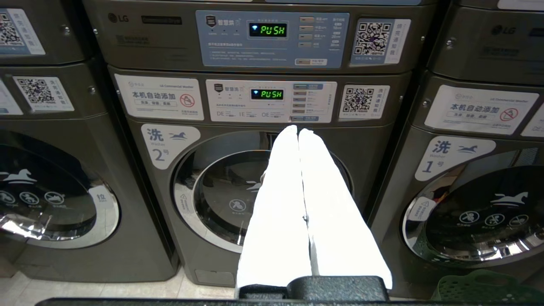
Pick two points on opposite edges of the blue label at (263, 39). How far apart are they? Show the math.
Real size ≈ 27.7 cm
Endpoints: (199, 38), (344, 41)
Size in the image = √((344 - 199)² + (41 - 38)²) = 145 px
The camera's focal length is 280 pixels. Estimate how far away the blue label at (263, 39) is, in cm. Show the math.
Depth = focal length · real size / size in the image = 280 · 27.7 / 145 = 53.5 cm
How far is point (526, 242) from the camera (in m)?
0.896
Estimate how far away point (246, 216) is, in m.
0.889
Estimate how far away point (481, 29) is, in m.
0.511
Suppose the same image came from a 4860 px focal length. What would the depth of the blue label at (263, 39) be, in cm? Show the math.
Depth = focal length · real size / size in the image = 4860 · 27.7 / 145 = 928.4 cm
